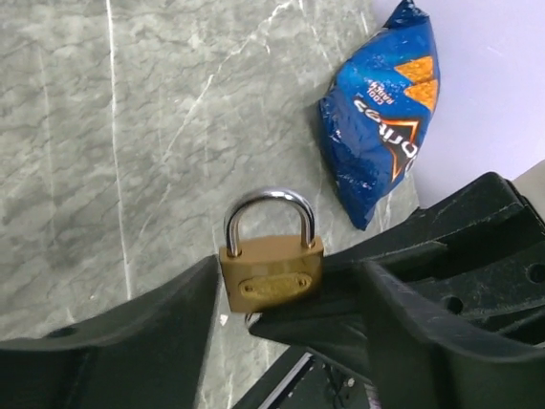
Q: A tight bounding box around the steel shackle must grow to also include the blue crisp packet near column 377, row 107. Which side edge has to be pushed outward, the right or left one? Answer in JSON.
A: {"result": "right"}
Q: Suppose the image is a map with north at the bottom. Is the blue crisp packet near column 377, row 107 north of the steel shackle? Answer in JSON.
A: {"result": "no"}
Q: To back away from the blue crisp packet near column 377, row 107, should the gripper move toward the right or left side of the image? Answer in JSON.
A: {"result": "left"}
